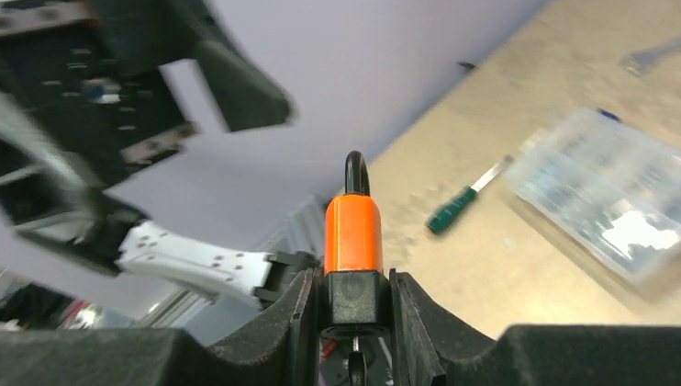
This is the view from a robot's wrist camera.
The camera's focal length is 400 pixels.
Which of the two, point (315, 26) or point (487, 210), is further from the camera?
Between point (315, 26) and point (487, 210), the object deeper in the scene is point (315, 26).
Which of point (595, 195) and point (396, 297) is the camera farther from?
Seen from the camera, of point (595, 195) and point (396, 297) the further one is point (595, 195).
What's the distance to point (163, 75) from the camera position, in centimetres?
Point (163, 75) has a depth from the camera of 24.7 cm.
How far from the camera would you say point (119, 182) is, in centimetres?
The z-distance from the camera to point (119, 182) is 22.6 cm.
Point (30, 31) — depth, in centimetres?
The picture puts point (30, 31) at a depth of 20.4 cm.
